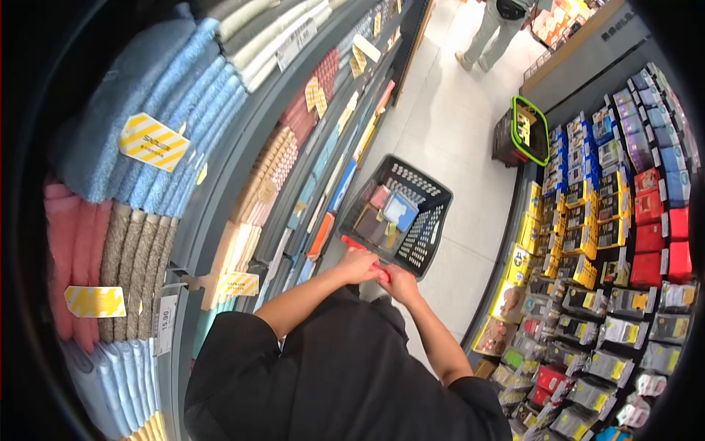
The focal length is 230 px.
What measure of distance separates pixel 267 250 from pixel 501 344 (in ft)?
6.476

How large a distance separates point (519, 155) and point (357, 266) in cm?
174.0

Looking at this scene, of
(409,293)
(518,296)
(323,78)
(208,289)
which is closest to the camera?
(208,289)

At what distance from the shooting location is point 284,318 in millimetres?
396

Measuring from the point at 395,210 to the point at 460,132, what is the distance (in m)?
1.127

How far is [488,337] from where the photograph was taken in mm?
1432

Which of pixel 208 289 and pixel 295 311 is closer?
pixel 208 289

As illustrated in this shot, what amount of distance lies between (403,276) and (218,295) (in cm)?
44.8

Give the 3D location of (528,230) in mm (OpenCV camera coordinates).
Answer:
(1398, 35, 1518)

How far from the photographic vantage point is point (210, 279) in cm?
33.5

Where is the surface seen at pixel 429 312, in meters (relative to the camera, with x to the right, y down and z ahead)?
(0.165, 0.211, 0.501)

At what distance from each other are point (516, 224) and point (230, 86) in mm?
2006

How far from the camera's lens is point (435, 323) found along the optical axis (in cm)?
47.6

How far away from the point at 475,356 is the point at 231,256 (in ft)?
6.179

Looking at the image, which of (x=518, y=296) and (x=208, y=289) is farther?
(x=518, y=296)

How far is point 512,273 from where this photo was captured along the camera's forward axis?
1.452 metres

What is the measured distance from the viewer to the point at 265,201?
0.429m

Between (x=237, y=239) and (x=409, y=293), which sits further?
(x=409, y=293)

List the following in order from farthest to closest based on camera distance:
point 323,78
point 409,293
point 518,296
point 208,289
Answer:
point 518,296 → point 409,293 → point 323,78 → point 208,289

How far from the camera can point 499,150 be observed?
5.427 ft

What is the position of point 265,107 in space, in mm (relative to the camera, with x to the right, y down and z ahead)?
(-120, -148, 235)

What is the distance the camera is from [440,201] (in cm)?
118.5

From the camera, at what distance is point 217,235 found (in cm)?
23.9
